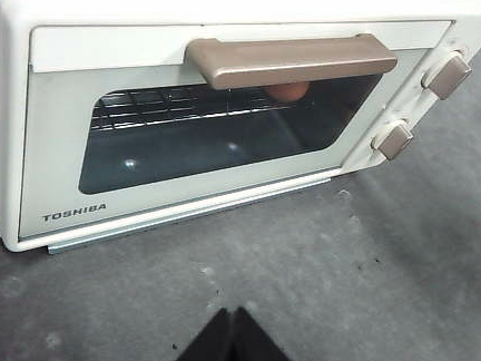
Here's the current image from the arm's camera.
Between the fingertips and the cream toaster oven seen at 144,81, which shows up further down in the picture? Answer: the fingertips
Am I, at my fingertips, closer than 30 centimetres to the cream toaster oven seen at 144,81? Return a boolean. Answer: true
